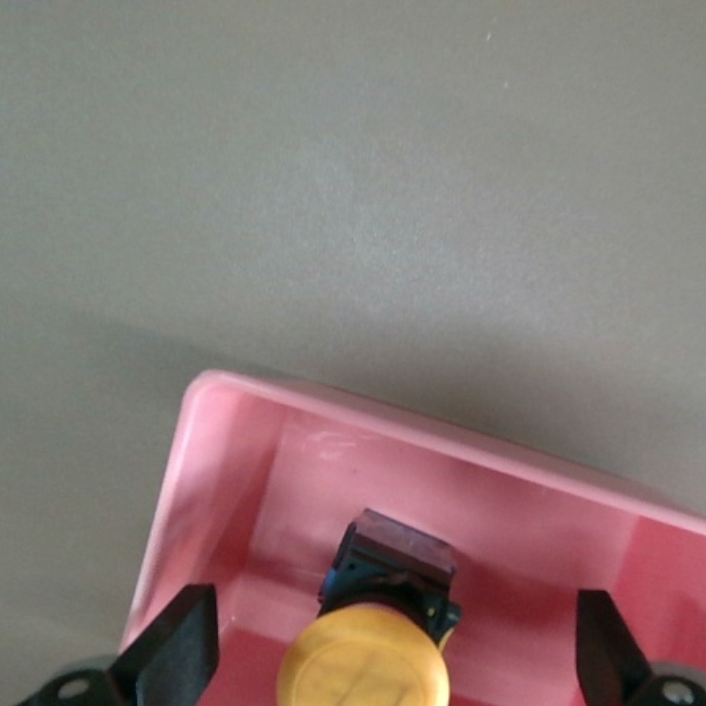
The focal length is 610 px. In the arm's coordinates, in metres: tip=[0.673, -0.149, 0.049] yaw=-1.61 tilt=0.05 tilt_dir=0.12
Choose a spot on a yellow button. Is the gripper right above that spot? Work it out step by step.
Yellow button: pixel (364, 683)
Going straight down, the gripper lands at: (402, 603)
Error right in the image: about -0.007 m
Error up in the image: about -0.004 m
Image right, in the arm's axes = (cos(yaw), sin(yaw)) = (cos(-1.61), sin(-1.61)) = (-0.039, -0.999)
Image up, in the arm's axes = (-sin(yaw), cos(yaw)) = (0.999, -0.039)
Move = error right * image right + error up * image up = -0.007 * (-0.039, -0.999) + (-0.004) * (0.999, -0.039) = (-0.004, 0.007) m
Target = tip + move = (0.673, -0.149) + (-0.004, 0.007) = (0.669, -0.142) m
Distance to move = sqrt((-0.004)^2 + 0.007^2) = 0.008 m
Lined up (within 0.02 m)? 0.008 < 0.02, so yes
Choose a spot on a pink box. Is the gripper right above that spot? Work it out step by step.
Pink box: pixel (487, 450)
Going straight down, the gripper lands at: (402, 603)
Error right in the image: about 0.022 m
Error up in the image: about 0.043 m
Image right, in the arm's axes = (cos(yaw), sin(yaw)) = (cos(-1.61), sin(-1.61)) = (-0.039, -0.999)
Image up, in the arm's axes = (-sin(yaw), cos(yaw)) = (0.999, -0.039)
Move = error right * image right + error up * image up = 0.022 * (-0.039, -0.999) + 0.043 * (0.999, -0.039) = (0.042, -0.024) m
Target = tip + move = (0.673, -0.149) + (0.042, -0.024) = (0.715, -0.173) m
Distance to move = sqrt(0.042^2 + (-0.024)^2) = 0.048 m
Lined up (within 0.02 m)? 0.048 >= 0.02, so no
